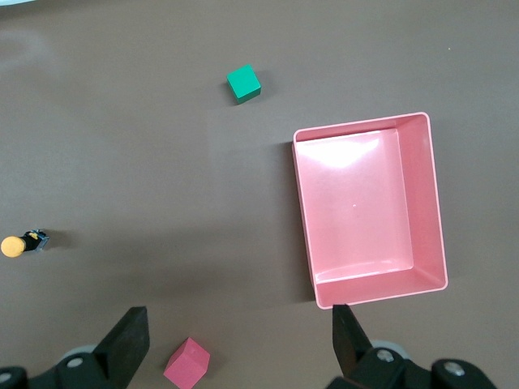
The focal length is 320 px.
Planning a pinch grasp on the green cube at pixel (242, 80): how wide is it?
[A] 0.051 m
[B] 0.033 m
A

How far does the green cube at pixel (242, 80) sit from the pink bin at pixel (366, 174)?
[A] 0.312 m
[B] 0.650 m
A

